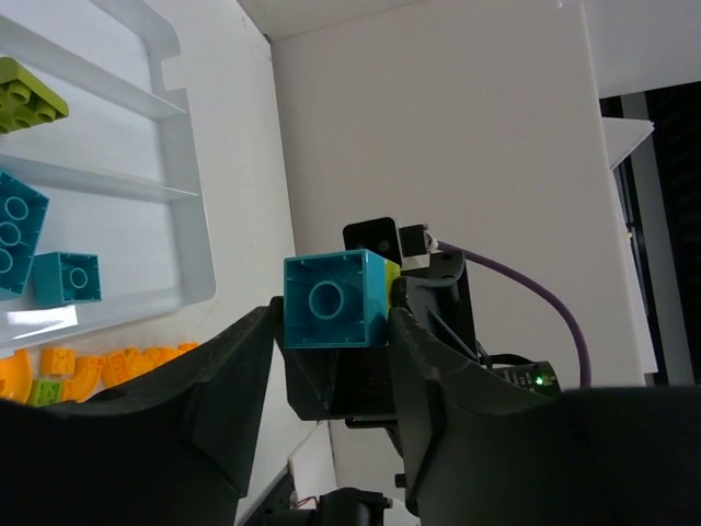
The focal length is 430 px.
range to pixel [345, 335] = 5.6 in
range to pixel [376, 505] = 17.9 in
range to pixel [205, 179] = 19.2 in
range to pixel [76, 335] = 11.5 in
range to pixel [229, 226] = 20.9 in
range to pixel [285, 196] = 29.3 in
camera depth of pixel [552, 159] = 27.9 in
